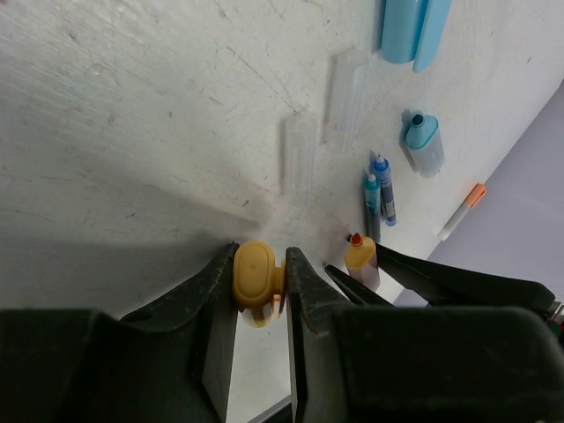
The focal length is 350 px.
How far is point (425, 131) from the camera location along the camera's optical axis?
0.202 m

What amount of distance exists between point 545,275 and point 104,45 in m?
0.815

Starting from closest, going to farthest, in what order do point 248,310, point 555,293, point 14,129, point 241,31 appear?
point 14,129 < point 241,31 < point 248,310 < point 555,293

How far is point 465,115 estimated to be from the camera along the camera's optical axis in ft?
0.955

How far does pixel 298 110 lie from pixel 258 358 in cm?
21.1

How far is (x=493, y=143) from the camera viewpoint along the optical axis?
0.477 meters

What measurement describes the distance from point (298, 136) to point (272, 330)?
17.0cm

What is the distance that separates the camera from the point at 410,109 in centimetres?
19.9

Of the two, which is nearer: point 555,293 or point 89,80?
point 89,80

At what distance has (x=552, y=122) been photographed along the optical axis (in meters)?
0.678

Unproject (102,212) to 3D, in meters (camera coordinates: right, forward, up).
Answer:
(-0.046, 0.093, 0.001)

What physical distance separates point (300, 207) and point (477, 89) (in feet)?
0.655

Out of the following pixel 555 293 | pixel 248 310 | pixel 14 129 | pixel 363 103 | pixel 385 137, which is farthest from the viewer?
pixel 555 293

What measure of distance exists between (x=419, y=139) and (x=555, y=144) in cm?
66.3

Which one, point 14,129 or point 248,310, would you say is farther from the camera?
point 248,310

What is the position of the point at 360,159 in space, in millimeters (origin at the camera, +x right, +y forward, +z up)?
(47, 190, 31)

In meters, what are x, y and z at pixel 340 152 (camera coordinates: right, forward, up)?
(0.032, 0.168, 0.030)

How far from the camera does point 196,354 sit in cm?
7.5

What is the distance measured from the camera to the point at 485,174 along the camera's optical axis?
1.983 feet

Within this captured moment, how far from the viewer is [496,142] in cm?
48.5

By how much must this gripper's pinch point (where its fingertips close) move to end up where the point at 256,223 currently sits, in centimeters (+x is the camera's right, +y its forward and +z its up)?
(-0.3, 0.3, 1.3)

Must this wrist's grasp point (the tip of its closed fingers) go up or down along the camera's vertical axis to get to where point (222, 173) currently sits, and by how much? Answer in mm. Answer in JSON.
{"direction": "up", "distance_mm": 31}

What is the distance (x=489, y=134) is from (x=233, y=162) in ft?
1.338

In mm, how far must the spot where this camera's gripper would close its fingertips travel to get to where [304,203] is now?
38

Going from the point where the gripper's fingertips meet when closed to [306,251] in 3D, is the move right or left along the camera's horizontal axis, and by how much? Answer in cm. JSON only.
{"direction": "right", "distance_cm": 2.4}

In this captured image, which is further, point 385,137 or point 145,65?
point 385,137

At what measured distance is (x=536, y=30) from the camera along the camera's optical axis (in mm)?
291
